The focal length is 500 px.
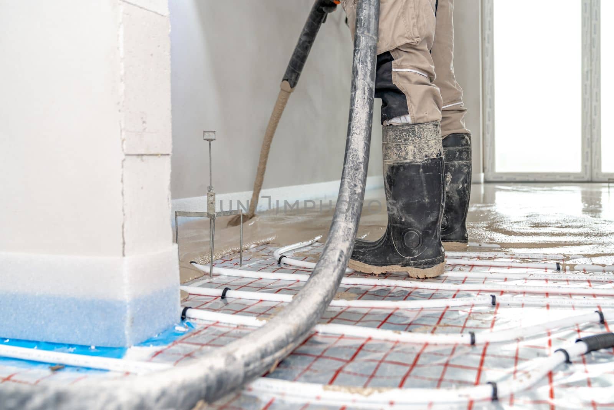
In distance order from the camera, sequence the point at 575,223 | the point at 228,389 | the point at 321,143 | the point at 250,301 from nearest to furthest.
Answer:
the point at 228,389 < the point at 250,301 < the point at 575,223 < the point at 321,143

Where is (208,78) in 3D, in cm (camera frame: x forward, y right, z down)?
(295, -58, -74)

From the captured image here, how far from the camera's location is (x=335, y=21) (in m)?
4.73

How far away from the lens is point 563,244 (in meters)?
1.94

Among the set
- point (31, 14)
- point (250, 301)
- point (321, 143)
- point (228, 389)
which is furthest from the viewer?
point (321, 143)

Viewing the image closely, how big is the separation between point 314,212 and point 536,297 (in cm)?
217

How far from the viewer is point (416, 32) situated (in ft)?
4.46

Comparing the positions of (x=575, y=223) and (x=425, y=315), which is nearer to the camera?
(x=425, y=315)

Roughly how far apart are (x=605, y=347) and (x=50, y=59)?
3.69 ft

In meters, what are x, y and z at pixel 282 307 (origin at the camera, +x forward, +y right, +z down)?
(1.17, -0.06, 0.24)

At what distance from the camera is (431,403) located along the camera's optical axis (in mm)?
709

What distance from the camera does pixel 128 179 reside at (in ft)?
3.03

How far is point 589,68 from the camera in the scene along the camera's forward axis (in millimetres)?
5672

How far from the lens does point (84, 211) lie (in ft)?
3.12

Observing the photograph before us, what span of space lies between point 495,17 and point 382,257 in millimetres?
5578

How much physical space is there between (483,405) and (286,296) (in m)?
0.59

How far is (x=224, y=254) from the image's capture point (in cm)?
183

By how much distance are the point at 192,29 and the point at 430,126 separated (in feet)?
6.10

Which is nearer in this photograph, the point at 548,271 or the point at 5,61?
the point at 5,61

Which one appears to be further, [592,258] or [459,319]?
[592,258]

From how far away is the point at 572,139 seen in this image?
5824 mm

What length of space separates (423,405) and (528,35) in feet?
20.3

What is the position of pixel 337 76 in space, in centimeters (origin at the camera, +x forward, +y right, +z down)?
(482, 30, -123)
